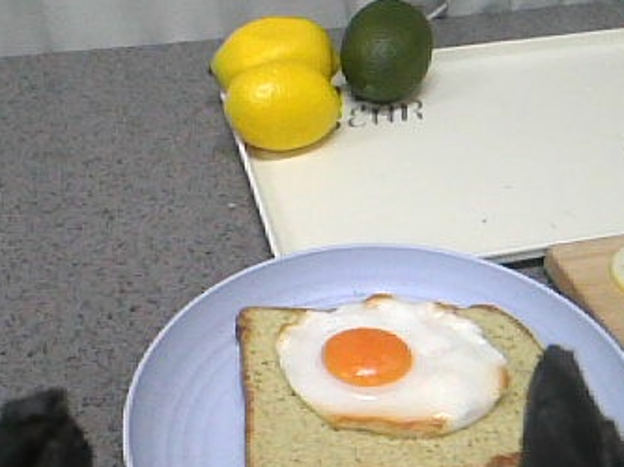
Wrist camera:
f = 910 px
If you spun the picture half a turn, which of the bread at 311,466 or the egg-topped slice at 385,363 would sit lower in the frame?
Answer:
The egg-topped slice
Which is safer from a crop that removes the bottom part of the photo, the bread at 311,466 or the egg-topped slice at 385,363?
Answer:
The egg-topped slice
Suppose the white tray at 531,146 and a cup placed at the exact middle of the image trade positions. Which way does the cup travel, left or right?
Answer:
Right
